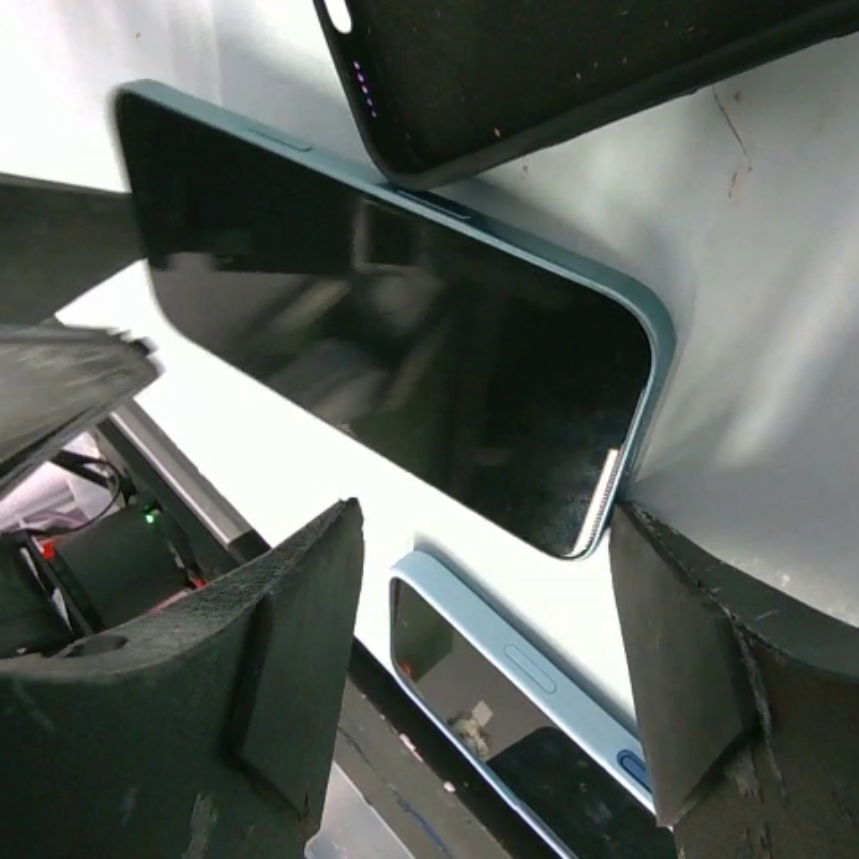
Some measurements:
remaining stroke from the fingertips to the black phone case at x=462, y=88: 4cm
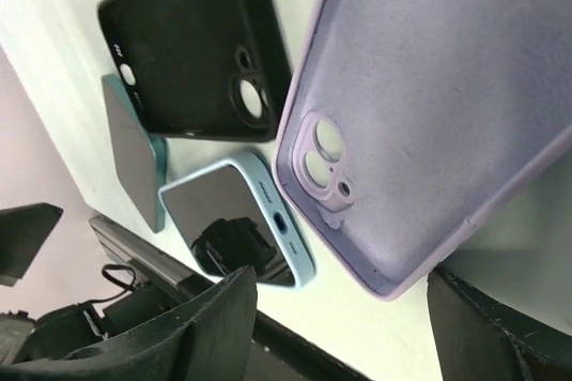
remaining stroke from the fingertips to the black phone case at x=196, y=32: 10cm
